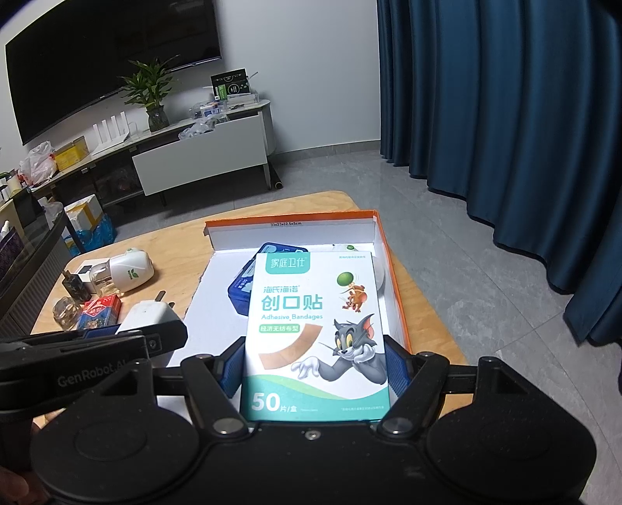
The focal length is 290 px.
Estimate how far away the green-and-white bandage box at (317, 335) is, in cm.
13.1
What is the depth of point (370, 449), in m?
0.049
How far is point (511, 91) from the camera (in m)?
0.662
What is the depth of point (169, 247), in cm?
42.1
